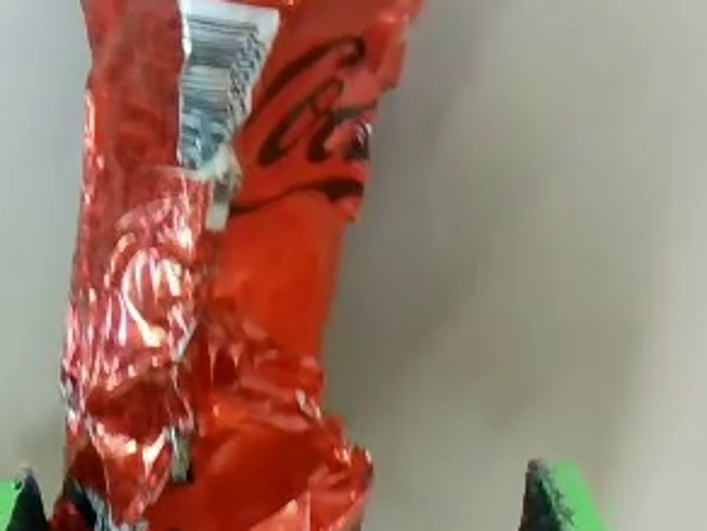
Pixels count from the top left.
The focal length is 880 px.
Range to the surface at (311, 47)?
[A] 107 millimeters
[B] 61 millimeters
[A]
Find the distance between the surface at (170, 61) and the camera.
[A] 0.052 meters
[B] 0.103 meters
[B]
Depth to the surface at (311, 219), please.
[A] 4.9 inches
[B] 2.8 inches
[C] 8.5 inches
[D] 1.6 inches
[A]
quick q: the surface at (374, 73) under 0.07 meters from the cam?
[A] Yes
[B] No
[B]
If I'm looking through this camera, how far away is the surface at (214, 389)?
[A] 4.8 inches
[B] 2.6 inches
[A]
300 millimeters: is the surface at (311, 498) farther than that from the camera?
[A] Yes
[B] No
[B]
